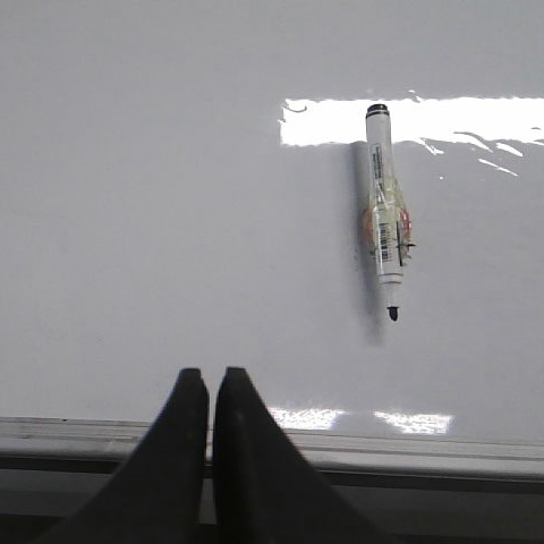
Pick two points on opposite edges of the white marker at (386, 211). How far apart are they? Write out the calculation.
Physical size: about 2.4 cm
Endpoints: (365, 216), (405, 208)
Apparent size = sqrt((405 - 365)^2 + (216 - 208)^2) = 41 px
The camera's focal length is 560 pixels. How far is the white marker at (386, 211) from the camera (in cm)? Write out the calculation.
Depth = focal length * physical size / apparent size = 560 * 2.4 / 41 = 32.8 cm
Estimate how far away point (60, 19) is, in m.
0.411
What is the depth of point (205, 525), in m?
0.269
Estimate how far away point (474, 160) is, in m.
0.376
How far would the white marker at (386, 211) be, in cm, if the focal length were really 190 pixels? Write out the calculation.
Depth = focal length * physical size / apparent size = 190 * 2.4 / 41 = 11.1 cm
